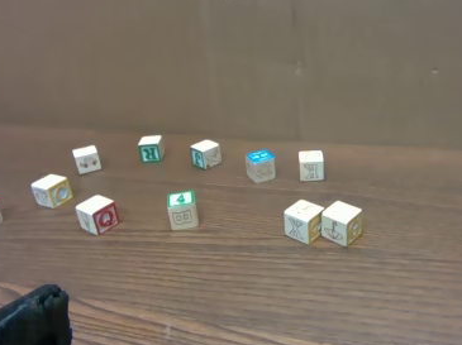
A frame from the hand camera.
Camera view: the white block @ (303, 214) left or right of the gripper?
right
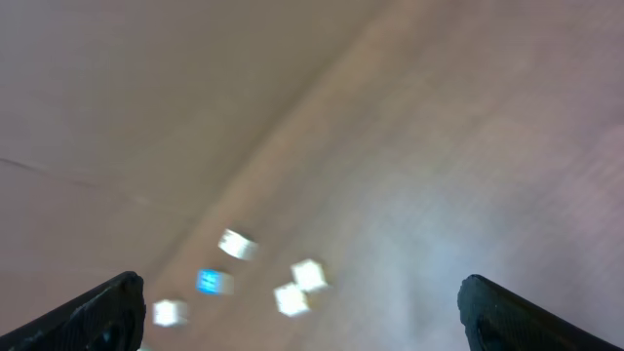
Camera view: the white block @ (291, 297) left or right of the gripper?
left
